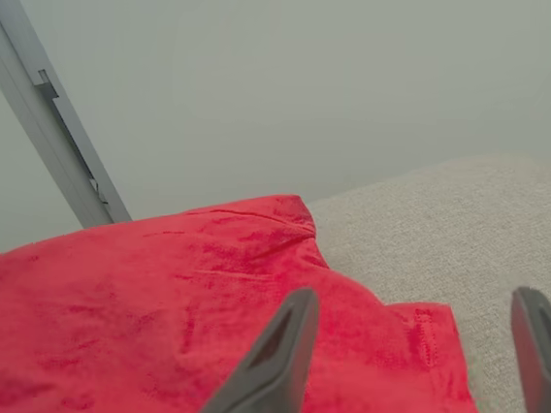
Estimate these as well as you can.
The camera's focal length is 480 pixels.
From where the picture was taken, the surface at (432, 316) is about 22 cm away.
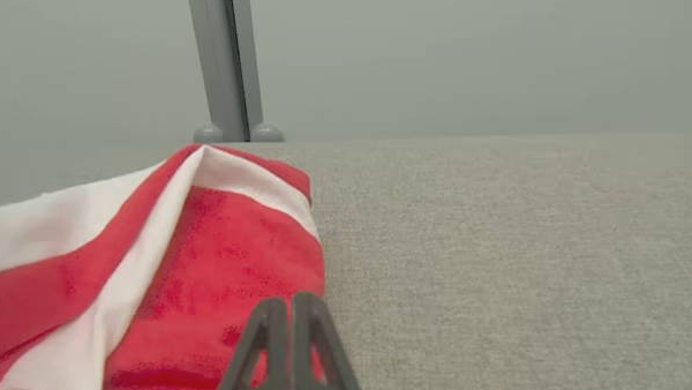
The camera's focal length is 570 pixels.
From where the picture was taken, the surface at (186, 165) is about 19 cm away.
